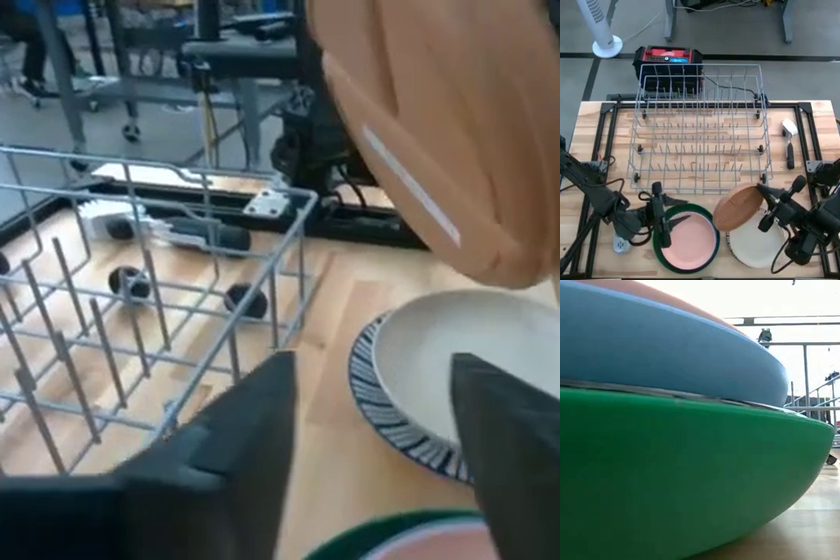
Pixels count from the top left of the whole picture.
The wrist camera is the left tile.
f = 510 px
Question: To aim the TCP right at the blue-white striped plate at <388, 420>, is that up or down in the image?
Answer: down

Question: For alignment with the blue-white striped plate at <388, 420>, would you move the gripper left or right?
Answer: right

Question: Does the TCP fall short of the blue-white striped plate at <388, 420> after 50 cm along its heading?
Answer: Nope.

